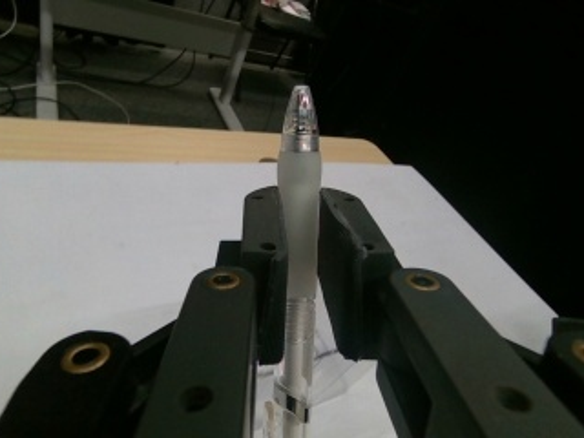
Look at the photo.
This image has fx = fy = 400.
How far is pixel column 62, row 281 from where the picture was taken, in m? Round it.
0.28 meters.
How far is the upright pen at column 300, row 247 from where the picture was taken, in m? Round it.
0.10 meters.
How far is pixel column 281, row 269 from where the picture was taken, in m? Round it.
0.08 meters.
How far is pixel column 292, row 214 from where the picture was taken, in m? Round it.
0.10 meters.
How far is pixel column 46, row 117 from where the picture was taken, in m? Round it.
1.29 meters.
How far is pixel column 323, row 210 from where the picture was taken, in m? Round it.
0.10 meters.
